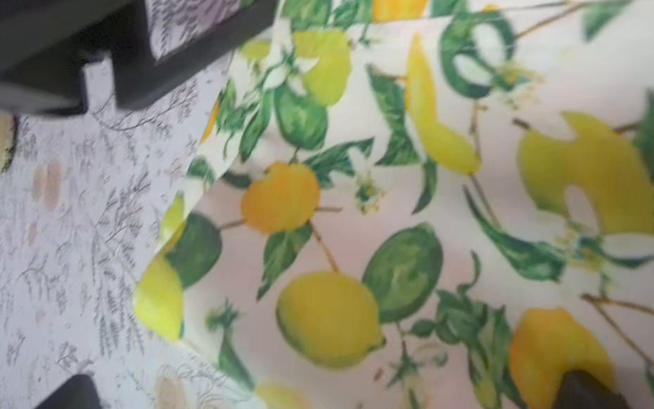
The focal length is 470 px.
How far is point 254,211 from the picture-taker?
153 millimetres

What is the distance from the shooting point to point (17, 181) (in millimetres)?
442

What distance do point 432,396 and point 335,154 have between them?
2.54 inches

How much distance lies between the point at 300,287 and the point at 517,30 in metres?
0.08

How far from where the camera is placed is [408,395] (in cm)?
11.4

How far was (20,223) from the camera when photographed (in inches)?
16.81

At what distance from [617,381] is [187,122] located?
19.7cm

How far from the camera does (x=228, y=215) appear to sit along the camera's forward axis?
0.16 m

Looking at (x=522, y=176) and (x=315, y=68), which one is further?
(x=315, y=68)

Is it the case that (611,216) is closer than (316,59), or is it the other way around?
(611,216)

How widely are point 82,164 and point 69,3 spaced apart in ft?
0.86

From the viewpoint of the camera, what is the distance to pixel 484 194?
0.10 m

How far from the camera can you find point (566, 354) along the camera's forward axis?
93 millimetres

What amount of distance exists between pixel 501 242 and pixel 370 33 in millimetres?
62

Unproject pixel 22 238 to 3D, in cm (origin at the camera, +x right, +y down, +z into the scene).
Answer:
(-26.4, 2.5, 41.9)

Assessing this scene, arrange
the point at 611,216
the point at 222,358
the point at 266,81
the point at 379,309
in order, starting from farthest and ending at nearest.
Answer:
the point at 266,81, the point at 222,358, the point at 379,309, the point at 611,216

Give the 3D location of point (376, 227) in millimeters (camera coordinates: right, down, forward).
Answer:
(13, 5, 125)

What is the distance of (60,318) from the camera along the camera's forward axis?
33.8 cm

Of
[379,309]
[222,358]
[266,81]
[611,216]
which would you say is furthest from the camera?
[266,81]

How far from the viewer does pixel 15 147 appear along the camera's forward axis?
45.6cm

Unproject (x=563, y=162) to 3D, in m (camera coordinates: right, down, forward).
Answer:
(0.045, -0.008, 0.090)

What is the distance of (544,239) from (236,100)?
0.12 meters

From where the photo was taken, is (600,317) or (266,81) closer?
(600,317)
